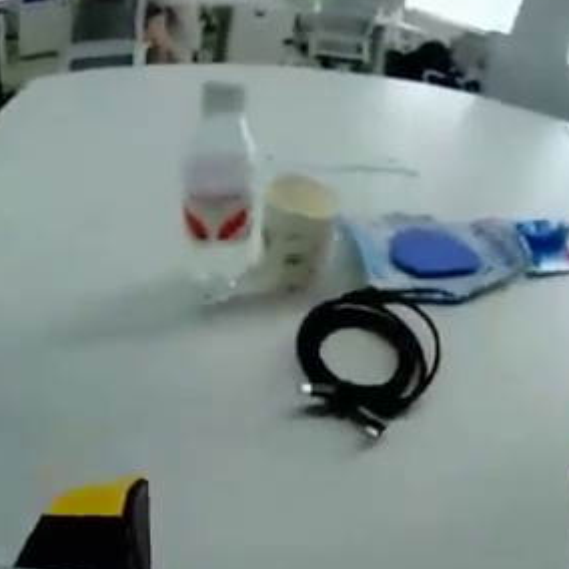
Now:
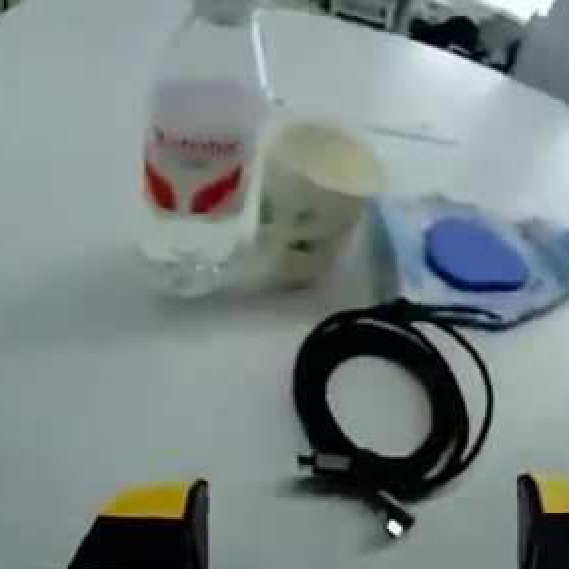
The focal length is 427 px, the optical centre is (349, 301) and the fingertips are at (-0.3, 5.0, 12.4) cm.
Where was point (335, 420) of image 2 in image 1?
[327, 367]
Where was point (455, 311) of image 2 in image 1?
[416, 293]
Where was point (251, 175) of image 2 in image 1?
[253, 215]
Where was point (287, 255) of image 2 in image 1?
[285, 267]
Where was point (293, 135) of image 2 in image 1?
[279, 184]
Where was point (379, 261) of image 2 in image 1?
[352, 263]
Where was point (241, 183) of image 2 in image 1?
[247, 220]
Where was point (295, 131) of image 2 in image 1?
[280, 181]
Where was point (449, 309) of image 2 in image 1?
[412, 292]
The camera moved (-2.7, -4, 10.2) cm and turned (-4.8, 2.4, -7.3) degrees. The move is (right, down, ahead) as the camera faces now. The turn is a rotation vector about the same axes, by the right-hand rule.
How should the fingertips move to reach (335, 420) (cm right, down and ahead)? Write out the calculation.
Match in image 1: (327, 367)
Lens distortion: small
Corrected for the turn = (327, 367) rotated by (4.8, -2.4, 7.3) degrees = (303, 327)
Shift in y = 327 - 420 = -93 px
Pixels from centre = 327 - 301 = 26 px
Depth = (focal length × move down - pixels from centre × move ahead) / shift = (427 × (-4) - 26 × 10.2) / (-93) = (-1708 - 265.2) / (-93) = -1973.2 / (-93) = 21.2 cm
Right of the camera ≈ -0.7 cm
Down from the camera ≈ 6.1 cm
From the fingertips = (right, down, depth) - fingertips = (-0.7, 6.1, 21.2) - (-0.3, 5.0, 12.4) = (-0.4, 1.1, 8.8) cm
If I closed now, would that point be between the fingertips? no
